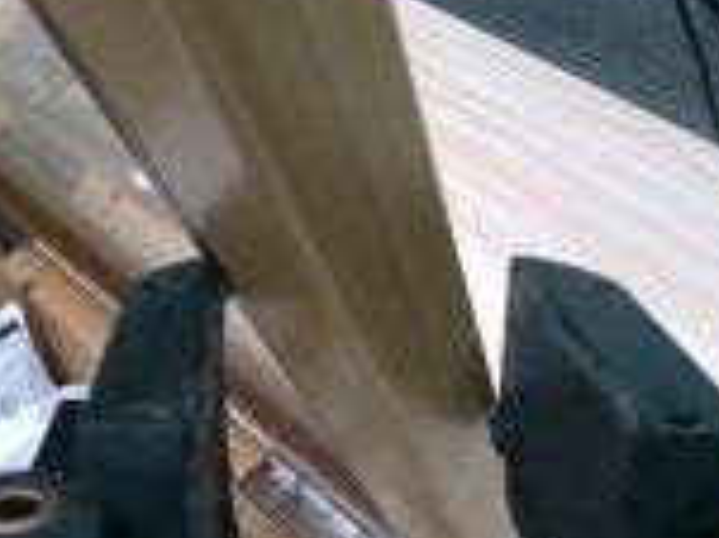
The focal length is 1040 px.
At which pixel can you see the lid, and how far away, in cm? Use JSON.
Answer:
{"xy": [221, 59], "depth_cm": 6.4}

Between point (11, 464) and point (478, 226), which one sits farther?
point (478, 226)

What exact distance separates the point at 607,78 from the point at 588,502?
1505 millimetres

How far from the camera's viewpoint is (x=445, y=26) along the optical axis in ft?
1.614

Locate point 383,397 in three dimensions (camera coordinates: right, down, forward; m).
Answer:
(0.002, 0.012, 0.098)

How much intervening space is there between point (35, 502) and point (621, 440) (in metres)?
0.041

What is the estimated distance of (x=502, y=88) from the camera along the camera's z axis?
46.0 centimetres

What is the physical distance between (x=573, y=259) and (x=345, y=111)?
0.324 meters

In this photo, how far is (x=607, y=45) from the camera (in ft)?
5.189

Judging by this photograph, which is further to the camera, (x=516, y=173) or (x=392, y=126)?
(x=516, y=173)

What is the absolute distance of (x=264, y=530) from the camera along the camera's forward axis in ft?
0.751

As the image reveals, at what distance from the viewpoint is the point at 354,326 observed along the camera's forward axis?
88 mm

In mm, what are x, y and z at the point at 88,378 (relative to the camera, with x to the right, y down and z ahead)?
(-69, 28, 258)

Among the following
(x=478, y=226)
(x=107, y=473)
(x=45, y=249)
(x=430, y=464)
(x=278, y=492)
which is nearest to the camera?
(x=107, y=473)

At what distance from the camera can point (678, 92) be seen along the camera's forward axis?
1.506 metres

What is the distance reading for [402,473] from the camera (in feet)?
0.411

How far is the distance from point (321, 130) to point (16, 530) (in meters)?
0.033

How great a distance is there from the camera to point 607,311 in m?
0.091
